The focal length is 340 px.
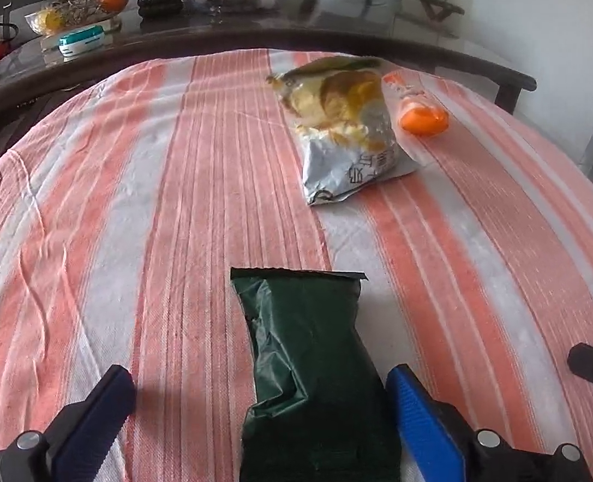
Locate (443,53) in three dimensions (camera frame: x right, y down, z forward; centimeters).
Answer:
(29.1, -36.9, 52.6)

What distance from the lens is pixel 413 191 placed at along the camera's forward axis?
7.96 inches

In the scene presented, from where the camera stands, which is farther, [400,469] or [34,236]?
[34,236]

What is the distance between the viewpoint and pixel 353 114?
0.509 feet

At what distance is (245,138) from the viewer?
0.224m

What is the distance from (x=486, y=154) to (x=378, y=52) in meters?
0.320

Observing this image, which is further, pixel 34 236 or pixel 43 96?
pixel 43 96

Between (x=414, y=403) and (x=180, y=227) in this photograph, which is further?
(x=180, y=227)

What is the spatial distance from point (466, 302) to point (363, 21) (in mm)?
700

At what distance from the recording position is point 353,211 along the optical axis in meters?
0.180

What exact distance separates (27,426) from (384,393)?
0.449 feet

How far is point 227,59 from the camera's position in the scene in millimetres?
337

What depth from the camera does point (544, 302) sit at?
0.154 m

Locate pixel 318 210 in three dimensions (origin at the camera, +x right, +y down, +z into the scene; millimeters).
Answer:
(12, -16, 176)

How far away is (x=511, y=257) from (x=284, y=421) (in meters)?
0.168

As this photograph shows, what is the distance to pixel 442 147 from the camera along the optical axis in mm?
257

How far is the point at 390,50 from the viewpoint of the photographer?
492 millimetres

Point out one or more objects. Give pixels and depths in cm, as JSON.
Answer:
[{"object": "striped tablecloth", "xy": [163, 223], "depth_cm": 15.9}, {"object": "yellow snack bag", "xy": [346, 128], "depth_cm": 15.9}, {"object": "dark green wrapper", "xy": [308, 381], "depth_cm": 9.7}]
